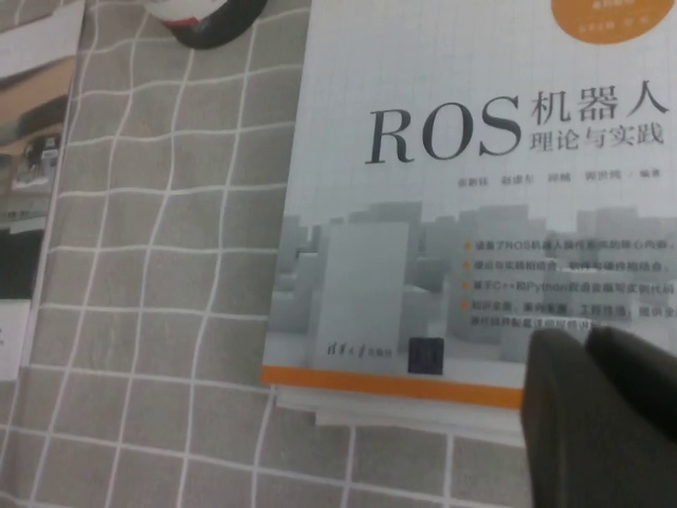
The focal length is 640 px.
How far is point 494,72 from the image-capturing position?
0.953 ft

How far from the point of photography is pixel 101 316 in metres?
0.400

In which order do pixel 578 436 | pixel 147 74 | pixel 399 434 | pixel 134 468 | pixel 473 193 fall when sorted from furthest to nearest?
pixel 147 74
pixel 134 468
pixel 399 434
pixel 473 193
pixel 578 436

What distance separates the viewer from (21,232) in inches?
17.80

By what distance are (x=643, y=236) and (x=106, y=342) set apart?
0.988 feet

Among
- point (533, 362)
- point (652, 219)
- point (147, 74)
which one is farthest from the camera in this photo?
point (147, 74)

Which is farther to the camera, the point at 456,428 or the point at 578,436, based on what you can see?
the point at 456,428

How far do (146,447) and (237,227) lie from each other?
0.134m

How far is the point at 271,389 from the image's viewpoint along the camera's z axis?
33.6cm

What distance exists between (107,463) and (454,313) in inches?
8.85

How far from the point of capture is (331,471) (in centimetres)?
31.2

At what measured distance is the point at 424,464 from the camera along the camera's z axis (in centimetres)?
29.6

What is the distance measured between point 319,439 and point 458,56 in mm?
197

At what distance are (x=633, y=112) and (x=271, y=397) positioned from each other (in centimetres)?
21.5

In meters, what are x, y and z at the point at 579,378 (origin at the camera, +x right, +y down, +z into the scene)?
(0.037, 0.017, 0.095)

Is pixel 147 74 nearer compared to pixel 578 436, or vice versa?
pixel 578 436

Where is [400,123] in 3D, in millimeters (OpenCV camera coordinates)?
(33, -65, 303)

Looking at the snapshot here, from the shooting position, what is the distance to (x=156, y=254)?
0.396 metres

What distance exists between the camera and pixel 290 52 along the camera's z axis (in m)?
0.398

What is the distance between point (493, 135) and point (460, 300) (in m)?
0.075

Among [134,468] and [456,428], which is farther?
[134,468]

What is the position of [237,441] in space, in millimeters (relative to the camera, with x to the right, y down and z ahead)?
(-49, 95, 337)

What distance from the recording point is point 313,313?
29.5 centimetres
